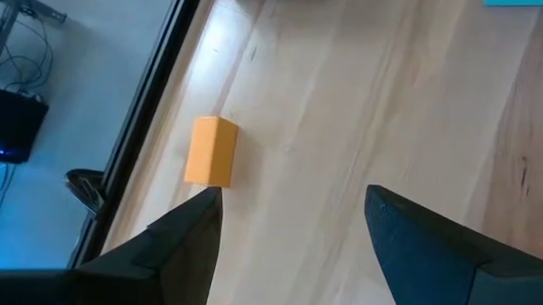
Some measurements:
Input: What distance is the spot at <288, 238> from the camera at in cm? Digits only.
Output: 26.1
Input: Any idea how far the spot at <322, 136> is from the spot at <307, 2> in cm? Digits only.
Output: 13.1
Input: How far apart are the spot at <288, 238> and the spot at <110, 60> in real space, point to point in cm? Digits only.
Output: 240.4
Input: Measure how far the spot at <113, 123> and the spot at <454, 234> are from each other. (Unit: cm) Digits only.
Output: 226.3
